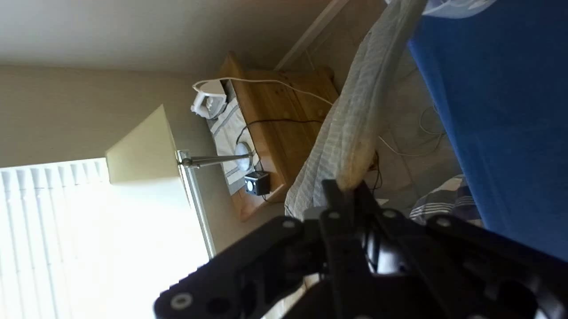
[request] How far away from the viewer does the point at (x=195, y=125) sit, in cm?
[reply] 171.4 centimetres
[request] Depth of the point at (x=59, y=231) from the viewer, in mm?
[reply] 1267 millimetres
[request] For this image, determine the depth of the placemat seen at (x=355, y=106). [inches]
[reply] 6.4 inches
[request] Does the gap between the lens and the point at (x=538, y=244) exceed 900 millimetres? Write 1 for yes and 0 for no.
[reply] 0
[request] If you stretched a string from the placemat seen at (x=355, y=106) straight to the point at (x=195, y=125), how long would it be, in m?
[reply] 1.641 metres
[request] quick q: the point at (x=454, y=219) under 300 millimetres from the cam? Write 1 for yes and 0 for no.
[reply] 1
